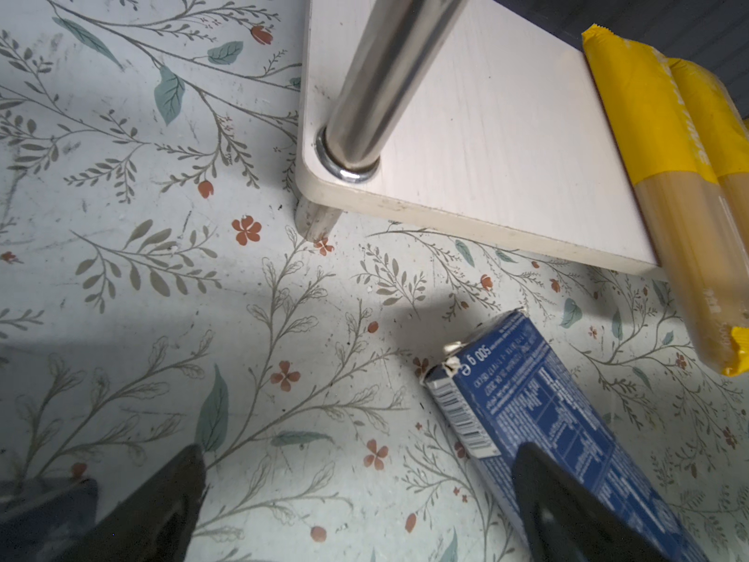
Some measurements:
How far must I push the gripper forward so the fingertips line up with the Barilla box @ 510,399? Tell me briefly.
5.1 cm along the approach axis.
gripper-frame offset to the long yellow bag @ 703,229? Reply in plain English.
Estimate: 22.5 cm to the right, 2.4 cm up and 13.5 cm forward.
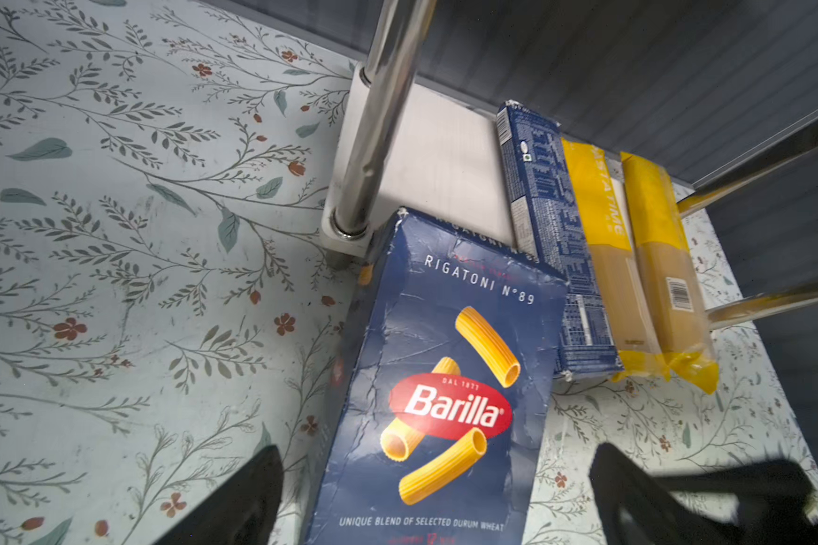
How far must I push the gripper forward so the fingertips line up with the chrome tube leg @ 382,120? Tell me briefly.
12.1 cm along the approach axis.
